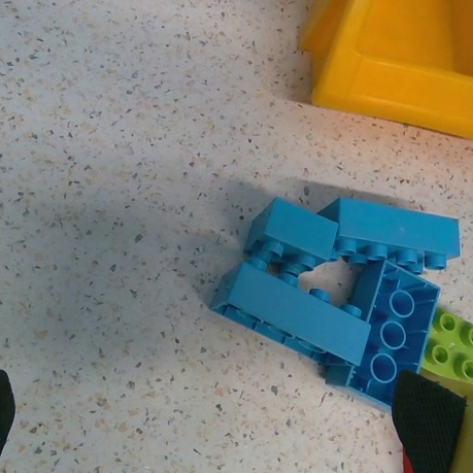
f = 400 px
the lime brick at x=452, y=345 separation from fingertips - 15.3 centimeters
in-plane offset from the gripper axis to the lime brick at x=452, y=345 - right: 11.8 centimeters and down: 5.5 centimeters
